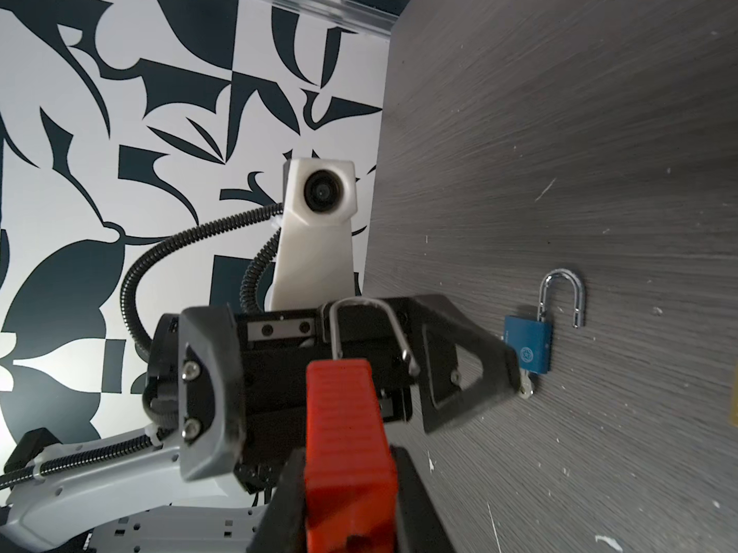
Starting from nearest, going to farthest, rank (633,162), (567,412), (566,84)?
(633,162)
(567,412)
(566,84)

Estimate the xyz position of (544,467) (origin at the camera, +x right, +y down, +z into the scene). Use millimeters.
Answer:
(122, 125, 256)

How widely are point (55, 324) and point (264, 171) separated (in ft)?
1.473

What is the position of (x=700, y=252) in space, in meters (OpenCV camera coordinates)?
(0.162, -0.011, 0.181)

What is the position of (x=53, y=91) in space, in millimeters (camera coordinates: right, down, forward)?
(-535, -295, 554)

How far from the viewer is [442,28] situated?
0.461 m

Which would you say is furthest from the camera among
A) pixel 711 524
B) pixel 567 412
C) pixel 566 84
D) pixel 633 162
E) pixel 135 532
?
pixel 135 532

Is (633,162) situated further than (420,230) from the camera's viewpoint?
No

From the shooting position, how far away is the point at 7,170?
544mm

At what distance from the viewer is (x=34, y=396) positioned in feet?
1.927

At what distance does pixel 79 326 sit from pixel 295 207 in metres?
0.652

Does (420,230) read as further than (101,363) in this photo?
No

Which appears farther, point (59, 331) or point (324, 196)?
point (59, 331)

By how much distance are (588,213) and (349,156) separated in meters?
0.561

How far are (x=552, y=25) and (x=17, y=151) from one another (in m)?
0.779

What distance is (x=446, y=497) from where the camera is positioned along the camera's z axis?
1.186 feet

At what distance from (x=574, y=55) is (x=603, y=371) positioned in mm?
209

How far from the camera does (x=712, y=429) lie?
0.171 metres

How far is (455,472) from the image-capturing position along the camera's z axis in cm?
35.4

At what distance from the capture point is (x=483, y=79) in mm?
364

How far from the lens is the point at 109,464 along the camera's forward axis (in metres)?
0.277

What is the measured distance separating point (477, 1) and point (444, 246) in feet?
0.841

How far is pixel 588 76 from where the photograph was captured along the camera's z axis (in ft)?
0.815
